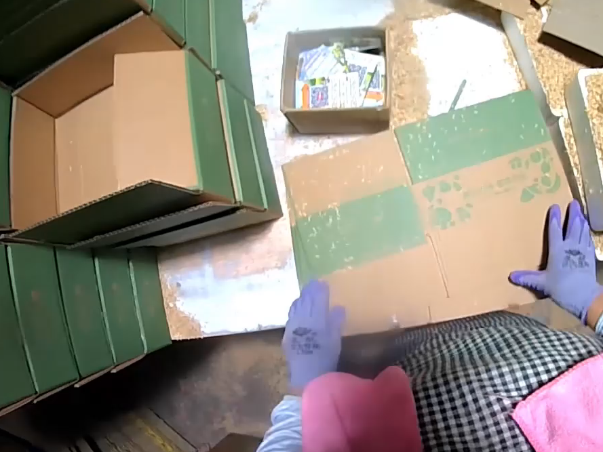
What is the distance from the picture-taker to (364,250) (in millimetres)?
627

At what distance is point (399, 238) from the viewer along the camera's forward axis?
0.616 metres

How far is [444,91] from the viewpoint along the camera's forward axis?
677 millimetres

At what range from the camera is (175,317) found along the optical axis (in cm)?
76.1

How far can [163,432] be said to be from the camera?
1513 mm

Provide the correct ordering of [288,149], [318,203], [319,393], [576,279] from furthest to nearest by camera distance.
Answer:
[288,149] → [318,203] → [576,279] → [319,393]

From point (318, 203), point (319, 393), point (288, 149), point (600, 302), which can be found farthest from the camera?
point (288, 149)

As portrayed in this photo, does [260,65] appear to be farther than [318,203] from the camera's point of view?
Yes

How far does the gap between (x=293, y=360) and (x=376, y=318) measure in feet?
0.474

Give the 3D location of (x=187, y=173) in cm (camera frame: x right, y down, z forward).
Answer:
(-12.8, -5.6, 45.2)

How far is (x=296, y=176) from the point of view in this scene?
0.661 m

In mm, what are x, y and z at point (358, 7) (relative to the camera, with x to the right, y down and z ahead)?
(102, -431, 736)

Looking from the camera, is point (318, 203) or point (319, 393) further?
point (318, 203)

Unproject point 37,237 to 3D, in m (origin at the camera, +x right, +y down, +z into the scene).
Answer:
(-0.396, 0.025, 0.531)

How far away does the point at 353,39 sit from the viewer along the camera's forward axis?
2.036ft

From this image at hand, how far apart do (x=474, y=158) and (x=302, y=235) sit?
0.966 feet

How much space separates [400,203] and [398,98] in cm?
20.0

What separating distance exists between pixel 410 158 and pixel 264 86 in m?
0.320

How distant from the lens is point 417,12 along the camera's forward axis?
68.6 cm

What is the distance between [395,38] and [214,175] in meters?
0.438

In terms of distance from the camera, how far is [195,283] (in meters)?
0.758

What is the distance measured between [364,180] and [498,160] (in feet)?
0.700

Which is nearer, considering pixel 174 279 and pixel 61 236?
pixel 61 236
